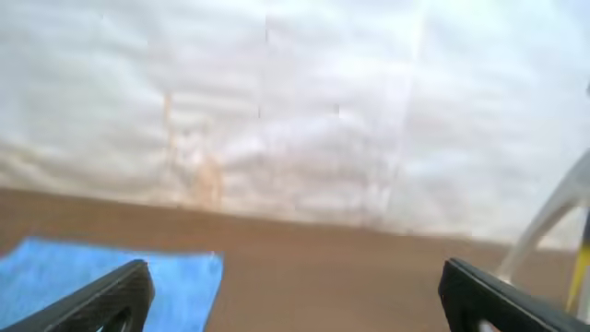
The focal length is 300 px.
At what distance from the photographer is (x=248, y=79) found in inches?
22.97

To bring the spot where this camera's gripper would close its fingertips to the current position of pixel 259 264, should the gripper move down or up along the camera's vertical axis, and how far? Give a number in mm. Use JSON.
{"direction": "down", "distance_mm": 122}

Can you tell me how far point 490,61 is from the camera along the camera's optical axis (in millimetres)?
607

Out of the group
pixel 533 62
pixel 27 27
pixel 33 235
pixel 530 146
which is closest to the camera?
pixel 33 235

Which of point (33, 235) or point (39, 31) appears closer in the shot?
point (33, 235)

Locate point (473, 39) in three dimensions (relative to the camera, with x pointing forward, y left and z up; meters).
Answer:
(0.594, -0.370, 0.256)

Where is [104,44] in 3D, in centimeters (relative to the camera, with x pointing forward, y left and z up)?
(54.9, 34.1, 22.7)

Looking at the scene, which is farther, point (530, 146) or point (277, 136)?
point (530, 146)

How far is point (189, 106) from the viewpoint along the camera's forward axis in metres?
0.586

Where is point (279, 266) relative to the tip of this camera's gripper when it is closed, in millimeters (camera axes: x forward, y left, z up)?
(390, 15, -126)

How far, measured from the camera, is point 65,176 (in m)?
0.607

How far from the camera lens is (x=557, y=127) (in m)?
0.649

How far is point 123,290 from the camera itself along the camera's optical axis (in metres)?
0.086

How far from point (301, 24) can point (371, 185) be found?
0.357m

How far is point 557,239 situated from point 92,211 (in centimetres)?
102.9

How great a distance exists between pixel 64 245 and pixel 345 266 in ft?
1.457

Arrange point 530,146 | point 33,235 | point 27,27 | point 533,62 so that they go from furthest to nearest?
point 530,146
point 533,62
point 27,27
point 33,235

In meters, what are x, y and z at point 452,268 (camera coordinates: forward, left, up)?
(0.086, -0.048, -0.030)

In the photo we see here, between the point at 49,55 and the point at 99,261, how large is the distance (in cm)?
40.2

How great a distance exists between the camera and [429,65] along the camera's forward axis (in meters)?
0.600

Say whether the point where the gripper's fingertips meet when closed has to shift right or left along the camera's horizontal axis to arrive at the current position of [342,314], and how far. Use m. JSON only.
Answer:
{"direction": "right", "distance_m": 0.073}

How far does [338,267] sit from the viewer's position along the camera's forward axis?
511mm

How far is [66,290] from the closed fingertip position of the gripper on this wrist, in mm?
404

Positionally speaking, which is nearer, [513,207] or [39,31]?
[39,31]

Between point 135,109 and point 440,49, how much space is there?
61.3 centimetres

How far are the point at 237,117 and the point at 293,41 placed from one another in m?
0.183

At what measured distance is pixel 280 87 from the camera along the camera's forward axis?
59.2 cm
